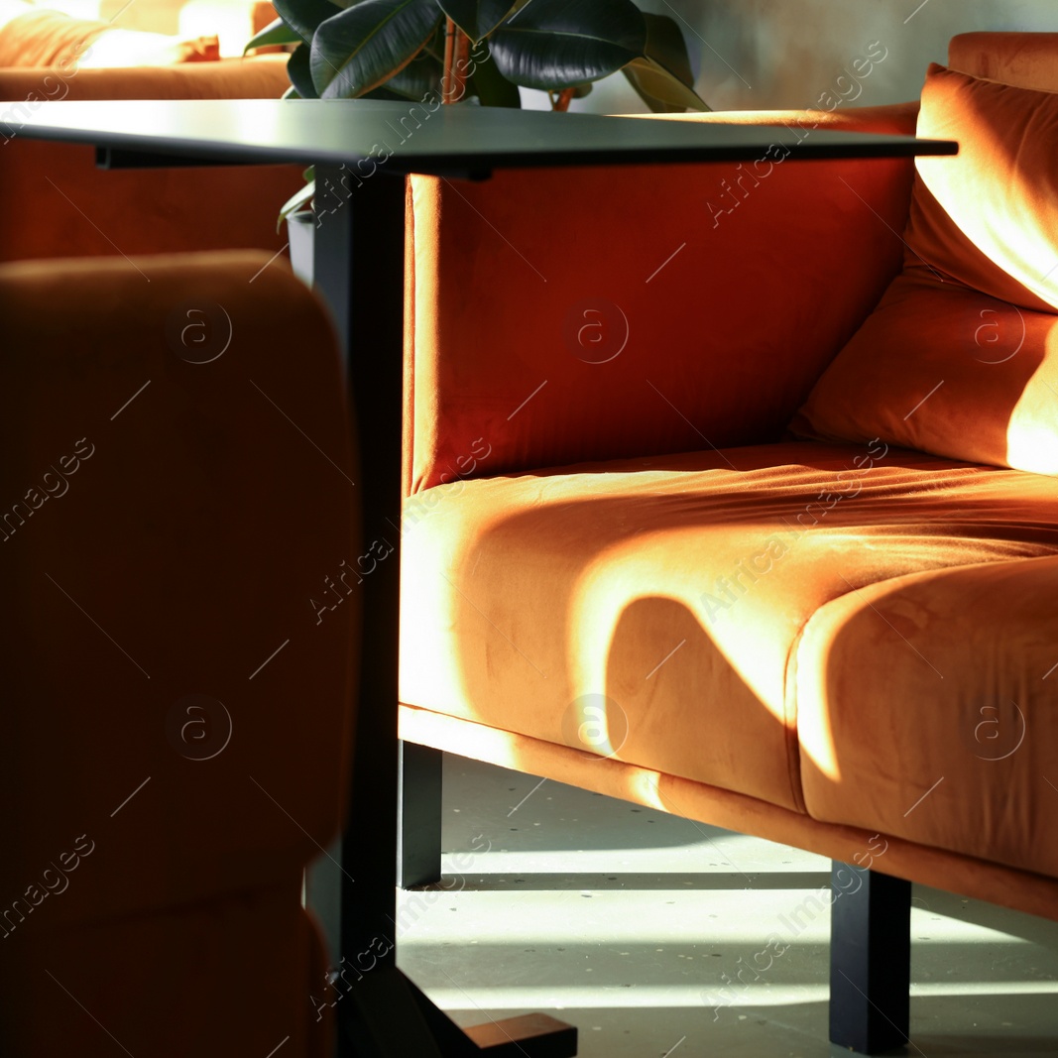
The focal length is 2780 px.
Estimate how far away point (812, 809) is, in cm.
226.1
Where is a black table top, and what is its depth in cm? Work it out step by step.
Location: (420, 132)
Opposite edges: (0, 124), (952, 148)
Apparent size = sqrt((952 - 0)^2 + (148 - 124)^2) = 952 px
Actual size ≈ 63.6 cm
Depth = focal length * actual size / apparent size = 2780 * 63.6 / 952 = 185.7 cm
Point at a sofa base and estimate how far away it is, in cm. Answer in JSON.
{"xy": [946, 872], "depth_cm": 220.0}
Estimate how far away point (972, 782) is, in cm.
215.1
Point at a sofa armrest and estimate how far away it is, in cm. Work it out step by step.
Location: (642, 298)
Opposite edges: (409, 375), (903, 213)
Apparent size = sqrt((903 - 409)^2 + (375 - 213)^2) = 520 px
Actual size ≈ 51.7 cm
Depth = focal length * actual size / apparent size = 2780 * 51.7 / 520 = 276.4 cm
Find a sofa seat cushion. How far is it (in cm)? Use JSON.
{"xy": [700, 590], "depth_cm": 230.2}
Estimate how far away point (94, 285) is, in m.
1.521
